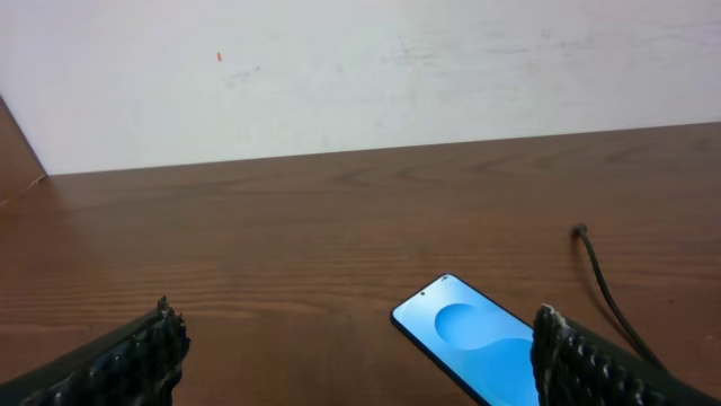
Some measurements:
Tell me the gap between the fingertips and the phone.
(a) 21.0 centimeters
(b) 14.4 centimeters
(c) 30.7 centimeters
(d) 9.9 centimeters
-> a
